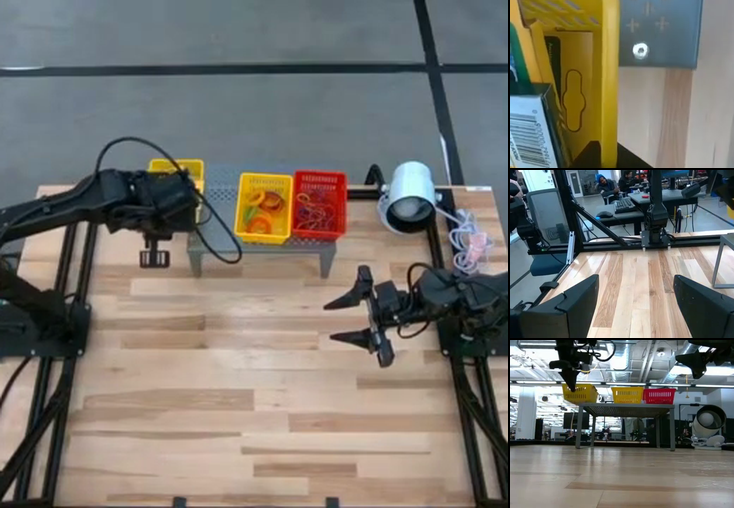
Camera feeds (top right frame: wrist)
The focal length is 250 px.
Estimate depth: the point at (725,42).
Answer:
28 centimetres
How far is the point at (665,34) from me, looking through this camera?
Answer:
14 centimetres
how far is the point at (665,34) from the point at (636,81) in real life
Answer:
17 centimetres
